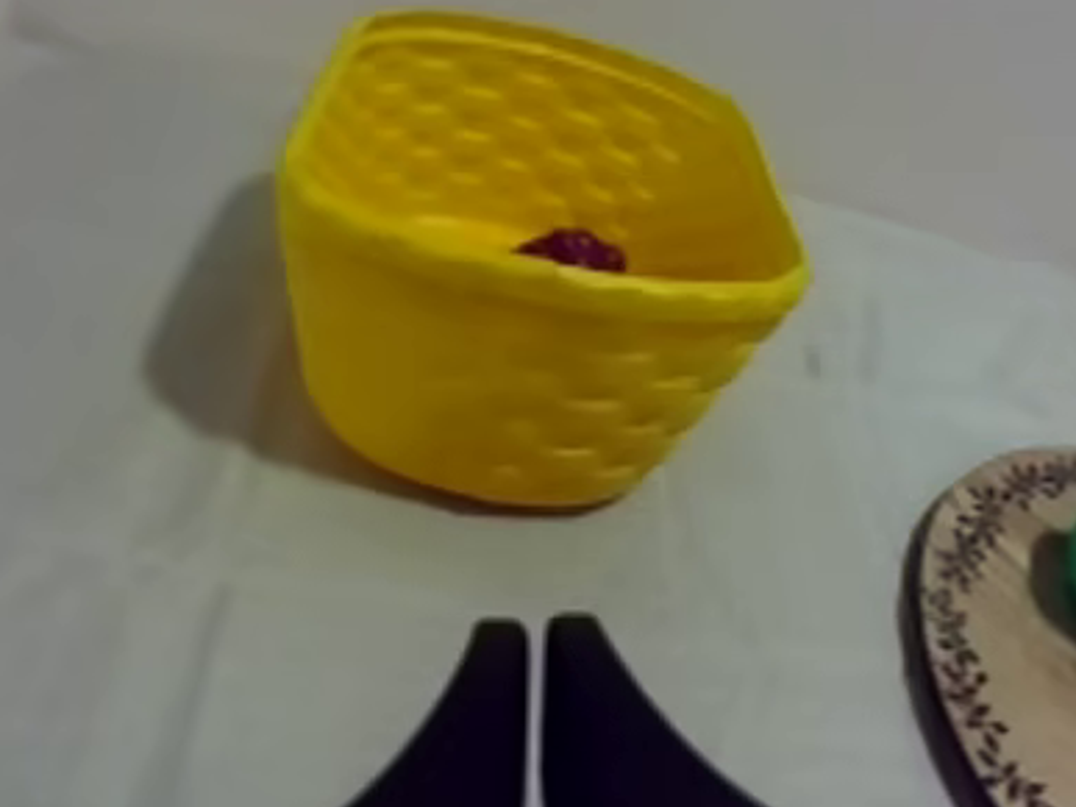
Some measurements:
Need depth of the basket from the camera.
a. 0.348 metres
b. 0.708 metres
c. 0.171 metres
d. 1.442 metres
a
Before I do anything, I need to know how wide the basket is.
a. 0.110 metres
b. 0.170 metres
b
